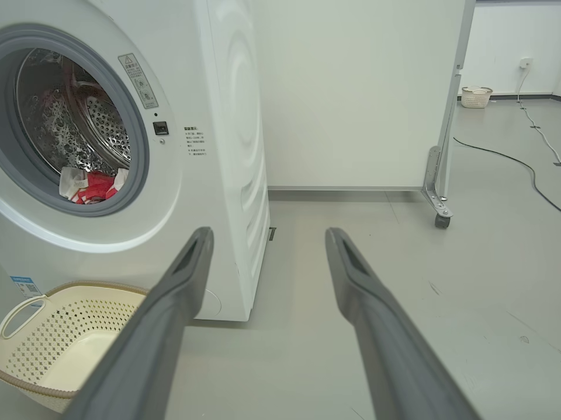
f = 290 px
Question: Give the depth of the spot at pixel column 20, row 372 relative to the camera. (in cm)
Answer: That's 46.1 cm.

Question: how far past the spot at pixel column 47, row 352 is the spot at pixel column 311, row 238, depth-wise
(in cm)
Answer: Roughly 37.5 cm.

Question: How much distance separates the camera from the spot at pixel column 8, row 247, in cm?
Answer: 54.0 cm.

Question: How far does the spot at pixel column 162, row 63 lie from the point of view of this shot, in cm?
Answer: 35.4 cm from the camera.

Question: Please tell me the depth of the spot at pixel column 307, row 350 as seen from the camera. (in cm)
Answer: Depth: 57.5 cm.

Question: Distance of the spot at pixel column 290, row 362 from the lens, in cm?
Answer: That's 55.2 cm.

Question: So how far is the spot at pixel column 290, row 362 from the spot at pixel column 311, row 238, in cm?
Answer: It comes to 40.7 cm.

